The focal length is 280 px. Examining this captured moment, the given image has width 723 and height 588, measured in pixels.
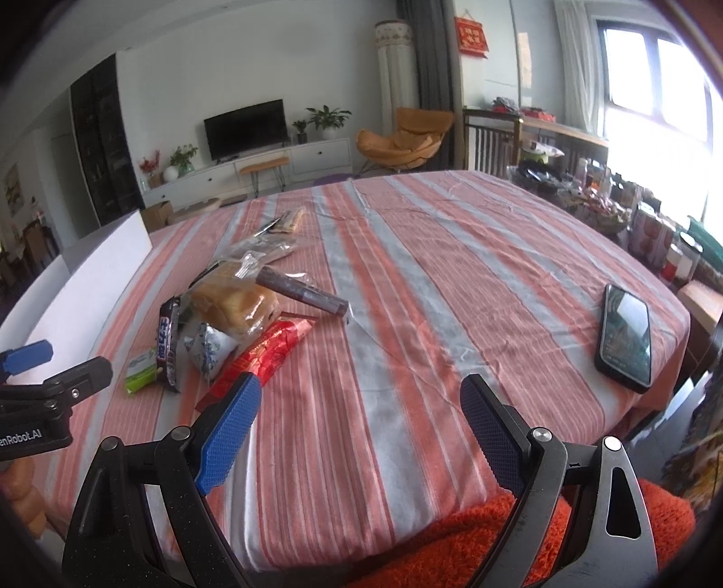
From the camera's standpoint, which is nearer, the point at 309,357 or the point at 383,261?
the point at 309,357

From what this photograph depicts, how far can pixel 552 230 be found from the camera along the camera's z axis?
40.1 cm

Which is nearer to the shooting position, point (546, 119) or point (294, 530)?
point (294, 530)

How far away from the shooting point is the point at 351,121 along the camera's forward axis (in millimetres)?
2551

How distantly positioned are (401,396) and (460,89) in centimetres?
267.1

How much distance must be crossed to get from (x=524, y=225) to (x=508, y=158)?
5.771 ft

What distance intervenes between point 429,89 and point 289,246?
8.907ft

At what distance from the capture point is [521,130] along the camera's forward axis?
1.436 meters

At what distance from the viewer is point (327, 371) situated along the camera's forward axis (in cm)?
22.9

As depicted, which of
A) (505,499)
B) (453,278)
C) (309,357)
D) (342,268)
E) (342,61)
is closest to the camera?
(505,499)

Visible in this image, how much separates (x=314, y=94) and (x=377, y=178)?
8.171ft

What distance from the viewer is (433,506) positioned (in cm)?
13.2

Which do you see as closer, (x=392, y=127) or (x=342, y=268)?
(x=342, y=268)

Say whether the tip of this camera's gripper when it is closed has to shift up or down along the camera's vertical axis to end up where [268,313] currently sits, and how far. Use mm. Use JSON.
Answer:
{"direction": "up", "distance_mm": 22}

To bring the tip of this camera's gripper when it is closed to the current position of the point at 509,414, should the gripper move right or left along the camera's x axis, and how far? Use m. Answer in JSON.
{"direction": "right", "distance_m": 0.049}

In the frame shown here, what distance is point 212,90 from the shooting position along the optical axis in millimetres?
2008

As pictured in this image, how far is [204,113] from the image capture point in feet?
6.975

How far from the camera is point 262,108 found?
227.2cm

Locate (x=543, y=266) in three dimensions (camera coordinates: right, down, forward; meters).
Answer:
(0.252, -0.043, 0.316)

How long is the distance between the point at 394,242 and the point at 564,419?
0.314 metres

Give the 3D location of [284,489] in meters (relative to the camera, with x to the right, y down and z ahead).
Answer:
(-0.049, 0.127, 0.149)

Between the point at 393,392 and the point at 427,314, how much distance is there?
0.319ft

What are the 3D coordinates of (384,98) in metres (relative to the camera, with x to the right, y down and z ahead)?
(0.282, -2.047, 2.316)

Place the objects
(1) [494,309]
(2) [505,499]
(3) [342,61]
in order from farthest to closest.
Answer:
1. (3) [342,61]
2. (1) [494,309]
3. (2) [505,499]

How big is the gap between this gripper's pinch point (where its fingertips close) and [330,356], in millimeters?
116

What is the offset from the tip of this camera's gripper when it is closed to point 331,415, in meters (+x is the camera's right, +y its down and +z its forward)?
(-0.020, 0.051, 0.065)

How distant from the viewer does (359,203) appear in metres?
0.539
